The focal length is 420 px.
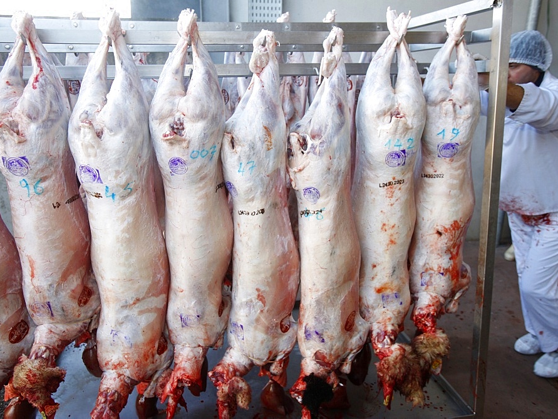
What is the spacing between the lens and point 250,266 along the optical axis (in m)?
1.80

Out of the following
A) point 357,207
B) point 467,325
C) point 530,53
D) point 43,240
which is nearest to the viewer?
point 43,240

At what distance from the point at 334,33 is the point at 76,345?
185 cm

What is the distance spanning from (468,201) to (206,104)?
1.33 m

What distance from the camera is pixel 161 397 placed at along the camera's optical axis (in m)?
1.84

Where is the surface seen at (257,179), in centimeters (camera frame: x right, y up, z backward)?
(-9, 12, -167)

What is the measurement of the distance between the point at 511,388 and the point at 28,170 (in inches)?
135

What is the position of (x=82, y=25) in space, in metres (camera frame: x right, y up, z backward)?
(-0.82, 0.76, -1.73)

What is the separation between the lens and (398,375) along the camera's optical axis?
1862 mm

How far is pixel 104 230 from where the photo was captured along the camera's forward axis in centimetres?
163

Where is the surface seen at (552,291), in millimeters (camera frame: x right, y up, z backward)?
(2010, -605, -3134)

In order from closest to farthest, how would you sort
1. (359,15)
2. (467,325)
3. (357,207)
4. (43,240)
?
1. (43,240)
2. (357,207)
3. (467,325)
4. (359,15)

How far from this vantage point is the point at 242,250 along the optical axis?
1.80m

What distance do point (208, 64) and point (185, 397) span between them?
76.1 inches

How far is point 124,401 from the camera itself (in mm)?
1789

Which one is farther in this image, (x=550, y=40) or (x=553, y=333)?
(x=550, y=40)

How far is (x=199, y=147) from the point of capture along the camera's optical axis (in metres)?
1.57

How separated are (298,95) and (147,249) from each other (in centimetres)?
135

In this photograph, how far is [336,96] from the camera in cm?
172

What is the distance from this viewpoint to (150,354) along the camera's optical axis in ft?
5.93

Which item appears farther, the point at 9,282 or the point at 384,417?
the point at 384,417

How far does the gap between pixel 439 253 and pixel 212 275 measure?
111 cm
